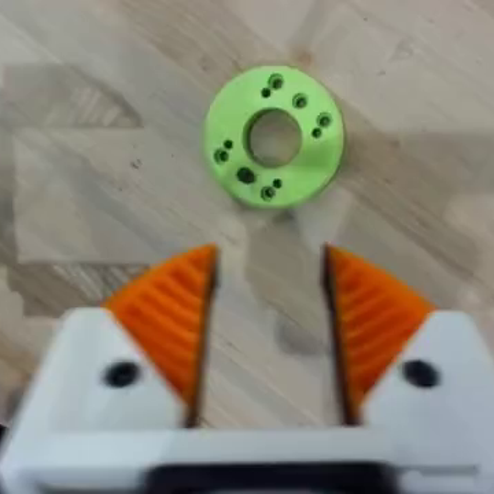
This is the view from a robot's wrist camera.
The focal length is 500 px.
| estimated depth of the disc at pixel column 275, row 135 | 33 centimeters |
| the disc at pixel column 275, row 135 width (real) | 9 centimeters |
